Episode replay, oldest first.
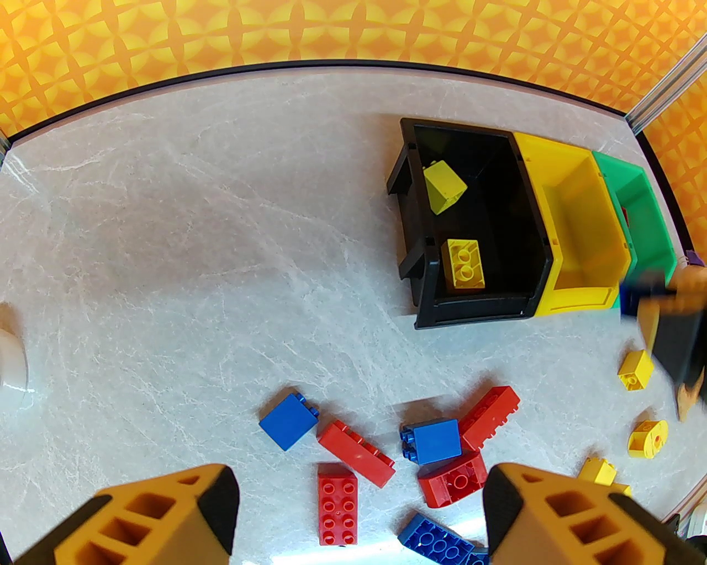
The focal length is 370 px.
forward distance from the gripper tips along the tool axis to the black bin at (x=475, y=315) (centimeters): 20.1
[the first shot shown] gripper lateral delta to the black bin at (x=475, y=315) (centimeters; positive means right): 11.9
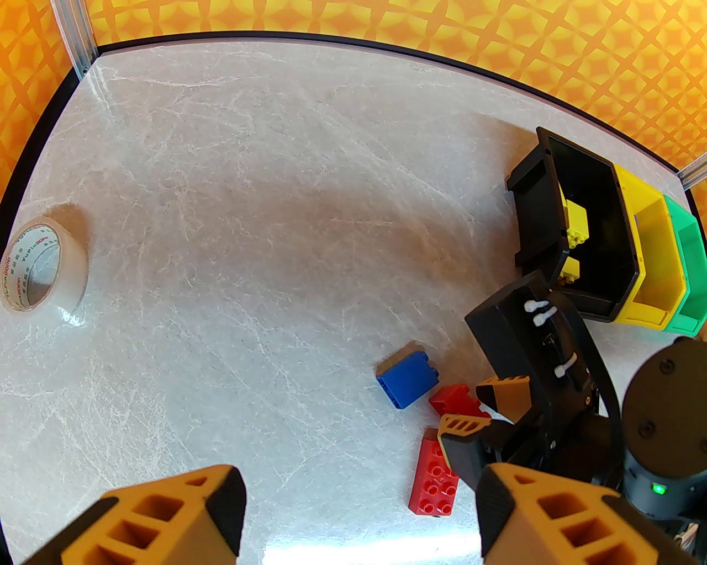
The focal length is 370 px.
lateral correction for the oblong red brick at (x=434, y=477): right
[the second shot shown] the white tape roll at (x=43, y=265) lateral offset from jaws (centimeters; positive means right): -28.5
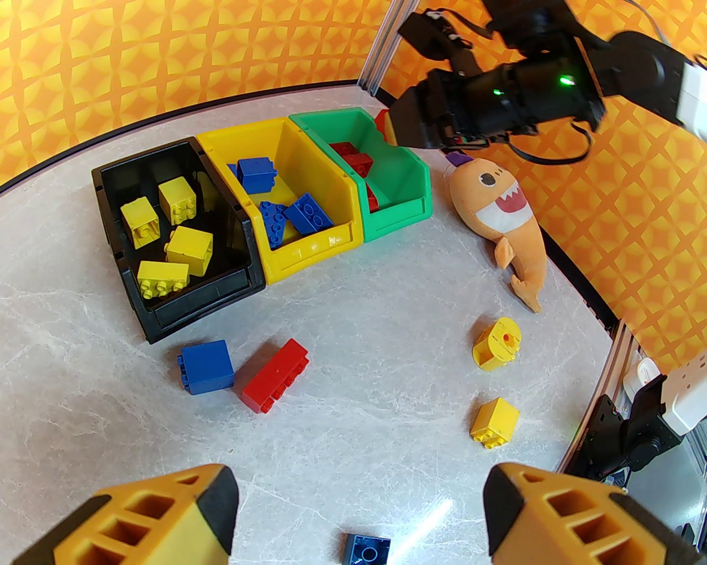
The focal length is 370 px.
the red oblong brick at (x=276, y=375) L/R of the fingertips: left
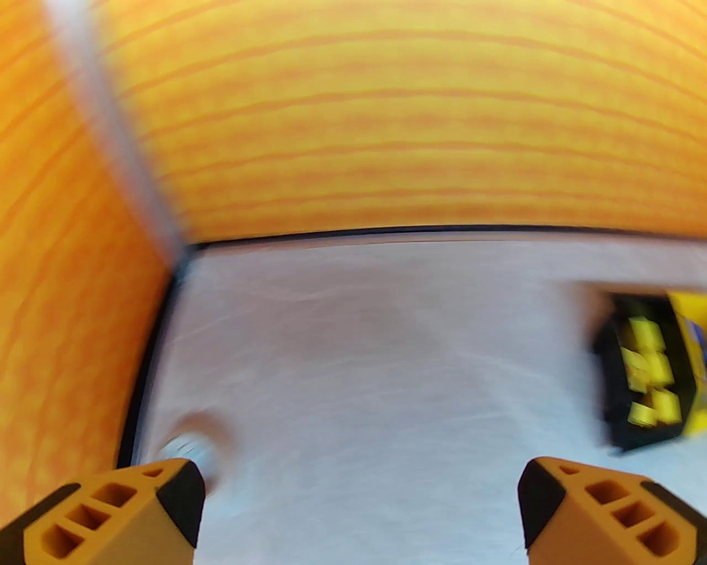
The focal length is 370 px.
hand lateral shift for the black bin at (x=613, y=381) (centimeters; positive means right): 29.8
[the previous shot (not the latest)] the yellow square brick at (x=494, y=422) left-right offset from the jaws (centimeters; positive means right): 15.1
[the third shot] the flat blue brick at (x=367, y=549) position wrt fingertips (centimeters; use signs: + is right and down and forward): [2.0, 20.9, 6.4]
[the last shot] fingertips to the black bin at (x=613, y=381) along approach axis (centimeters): 16.8
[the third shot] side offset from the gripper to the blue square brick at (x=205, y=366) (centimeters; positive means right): -10.3
